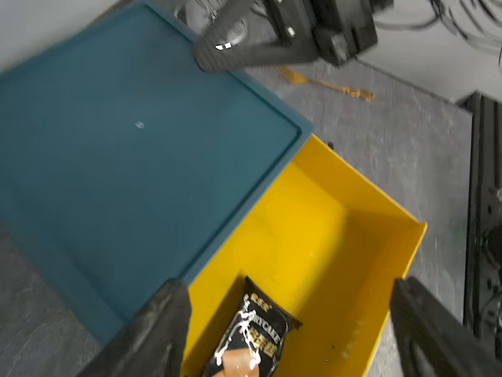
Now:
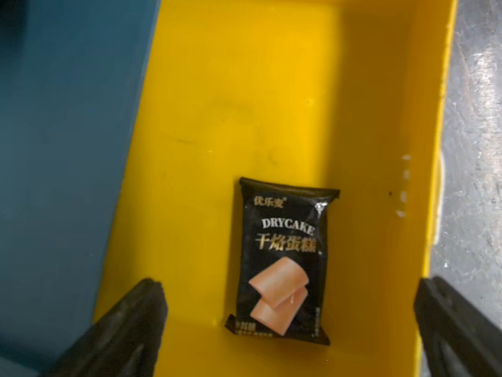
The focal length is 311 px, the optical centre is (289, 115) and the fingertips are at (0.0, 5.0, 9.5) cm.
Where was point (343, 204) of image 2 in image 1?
[298, 335]
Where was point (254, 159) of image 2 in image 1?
[262, 269]
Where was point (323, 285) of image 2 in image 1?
out of view
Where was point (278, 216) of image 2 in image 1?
[260, 316]
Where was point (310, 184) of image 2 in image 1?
[286, 308]
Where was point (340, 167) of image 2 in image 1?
[310, 308]
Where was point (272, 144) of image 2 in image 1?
[277, 266]
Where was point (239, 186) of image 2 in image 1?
[244, 281]
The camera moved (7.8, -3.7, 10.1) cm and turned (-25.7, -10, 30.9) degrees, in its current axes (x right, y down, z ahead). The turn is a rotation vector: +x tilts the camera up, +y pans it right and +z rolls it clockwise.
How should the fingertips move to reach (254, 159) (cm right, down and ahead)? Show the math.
Match in image 1: (262, 269)
Lens distortion: small
Without the rotation = (262, 269) rotated by (25.7, 10, -30.9) degrees = (355, 104)
Disparity in x = 355 - 254 = 101 px
Pixels from centre = 355 - 289 = 66 px
Depth = (focal length * move right - pixels from centre * move ahead) / disparity = (311 * 7.8 - 66 * 10.1) / 101 = (2425.8 - 666.6) / 101 = 1759.2 / 101 = 17.4 cm
Right of the camera ≈ -2.0 cm
Down from the camera ≈ 2.3 cm
From the fingertips = (right, down, depth) - fingertips = (-2.0, 2.3, 17.4) - (0.0, 5.0, 9.5) = (-2.0, -2.7, 7.9) cm
If I closed now, would that point be between the fingertips? no
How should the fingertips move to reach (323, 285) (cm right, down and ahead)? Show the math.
Match in image 1: out of view, so can't triangulate
Depth by eye ≈ 16.5 cm
Right of the camera ≈ 1.8 cm
Down from the camera ≈ 8.5 cm
From the fingertips = (right, down, depth) - fingertips = (1.8, 8.5, 16.5) - (0.0, 5.0, 9.5) = (1.8, 3.5, 7.0) cm
If I closed now, would that point be between the fingertips? no
